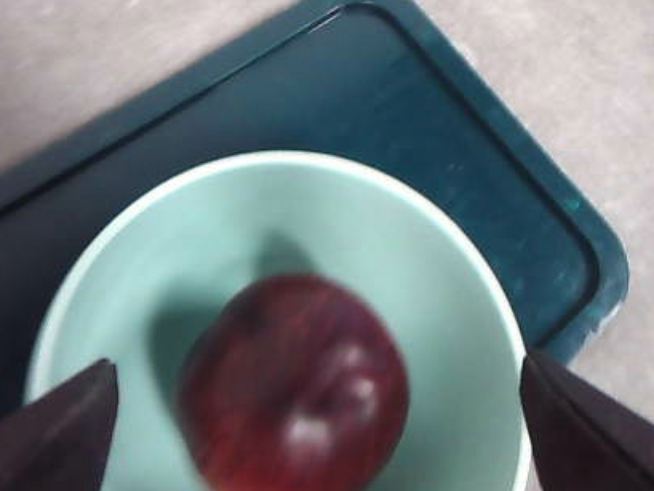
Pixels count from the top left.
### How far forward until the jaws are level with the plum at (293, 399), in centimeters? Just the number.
4

